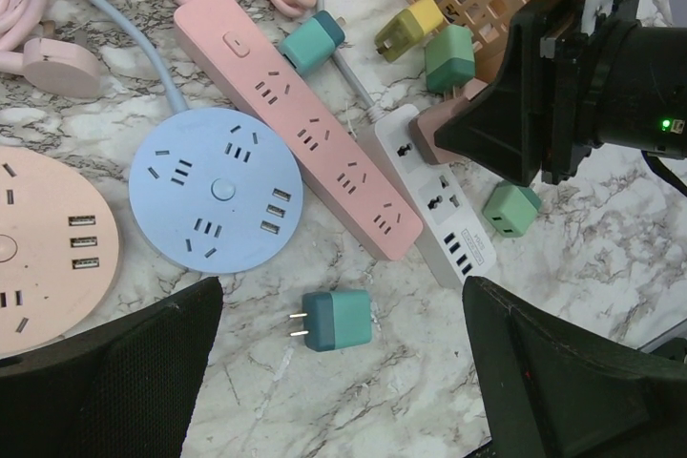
If the centre marker had to be moved to sit on the white power strip at (455, 245), should the marker go right or left?
[a] left
[b] right
b
If a card slides sideways across the lens and the pink round socket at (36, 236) is still visible after the white power strip at (455, 245) is hidden, which side did the card come from, right or left?
[a] left
[b] right
b
From the camera's view, can you rule out the pink power strip at (222, 40) being to the left of the pink round socket?
[a] yes
[b] no
a
